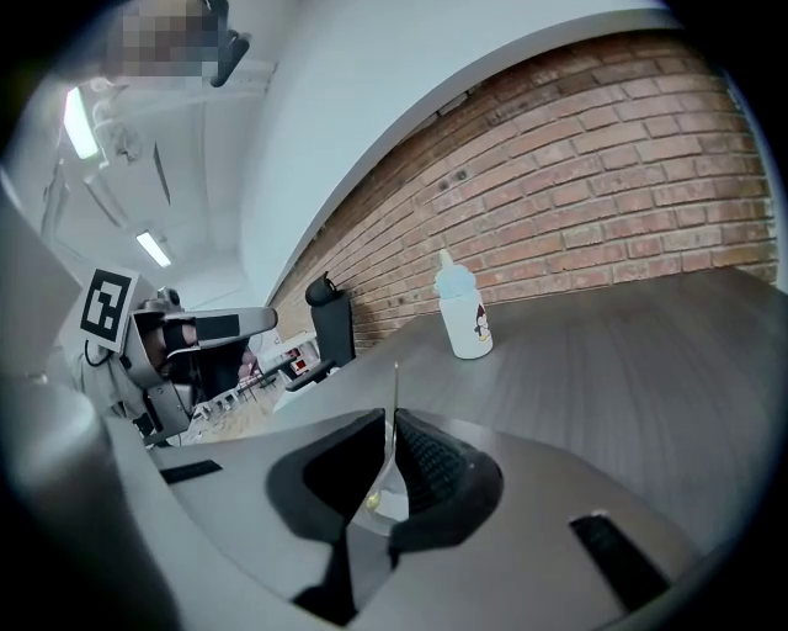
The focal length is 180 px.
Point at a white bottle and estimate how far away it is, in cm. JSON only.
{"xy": [463, 312], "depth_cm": 33.2}
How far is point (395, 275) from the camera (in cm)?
86.2
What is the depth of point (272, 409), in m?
2.12
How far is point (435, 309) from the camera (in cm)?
78.6
